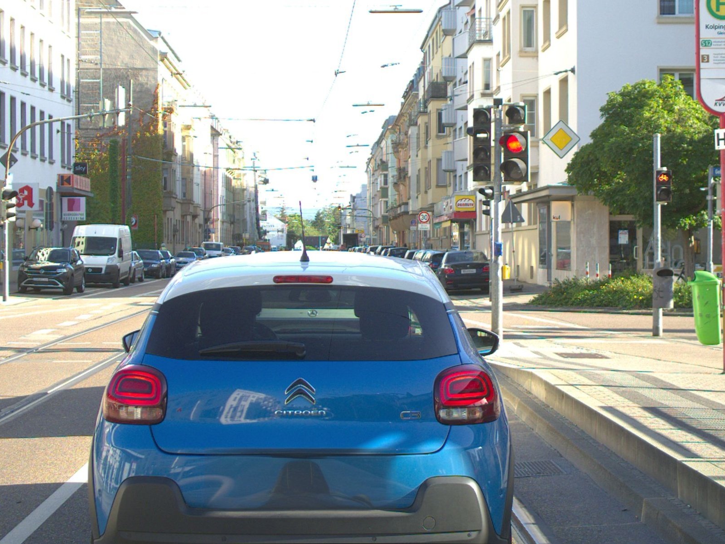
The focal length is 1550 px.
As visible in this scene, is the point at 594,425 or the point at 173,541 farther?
the point at 594,425

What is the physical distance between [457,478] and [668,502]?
9.87ft

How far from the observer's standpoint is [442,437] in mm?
5876

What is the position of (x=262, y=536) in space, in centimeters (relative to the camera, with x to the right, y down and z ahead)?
(-37, 98, 578)

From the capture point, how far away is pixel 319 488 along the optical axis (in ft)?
19.0

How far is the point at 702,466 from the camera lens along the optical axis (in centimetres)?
848

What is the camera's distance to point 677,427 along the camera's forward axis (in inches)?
413

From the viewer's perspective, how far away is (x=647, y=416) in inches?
433

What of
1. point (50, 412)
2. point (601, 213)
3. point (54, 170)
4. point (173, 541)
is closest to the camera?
point (173, 541)

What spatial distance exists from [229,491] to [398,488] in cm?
63

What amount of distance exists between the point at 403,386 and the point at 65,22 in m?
65.1

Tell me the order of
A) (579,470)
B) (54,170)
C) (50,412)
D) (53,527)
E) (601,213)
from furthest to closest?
(54,170), (601,213), (50,412), (579,470), (53,527)

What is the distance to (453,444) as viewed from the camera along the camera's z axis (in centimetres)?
589

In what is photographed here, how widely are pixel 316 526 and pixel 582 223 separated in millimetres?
43942

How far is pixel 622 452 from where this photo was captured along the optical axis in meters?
10.4

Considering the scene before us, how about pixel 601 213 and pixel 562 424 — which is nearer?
pixel 562 424

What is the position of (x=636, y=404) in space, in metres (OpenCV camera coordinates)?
(2.10, 1.01, 11.91)

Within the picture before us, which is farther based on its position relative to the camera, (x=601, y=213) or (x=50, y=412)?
(x=601, y=213)

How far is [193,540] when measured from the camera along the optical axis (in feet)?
18.9

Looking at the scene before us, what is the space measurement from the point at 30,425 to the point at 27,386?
3.72 meters

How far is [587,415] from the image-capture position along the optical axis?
12.1 meters

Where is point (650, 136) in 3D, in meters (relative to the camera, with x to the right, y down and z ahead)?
(7.10, -3.31, 38.28)

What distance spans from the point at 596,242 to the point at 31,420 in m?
36.1
